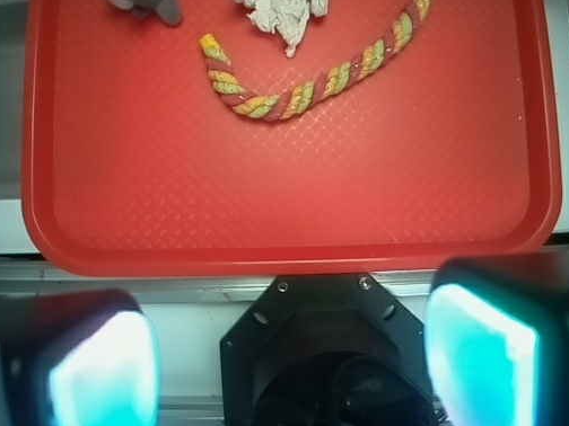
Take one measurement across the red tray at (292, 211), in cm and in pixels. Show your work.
Real size ≈ 40.5 cm
Edges: (25, 91), (553, 91)
Size in the image = 553 − 25 = 528 px
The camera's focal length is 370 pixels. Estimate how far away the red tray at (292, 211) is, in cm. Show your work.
Depth = focal length × real size ÷ size in the image = 370 × 40.5 ÷ 528 = 28.4 cm
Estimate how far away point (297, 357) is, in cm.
19.6
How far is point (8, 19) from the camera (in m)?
0.290
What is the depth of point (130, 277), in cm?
27.5
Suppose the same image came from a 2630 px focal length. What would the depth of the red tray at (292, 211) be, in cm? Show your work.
Depth = focal length × real size ÷ size in the image = 2630 × 40.5 ÷ 528 = 201.7 cm
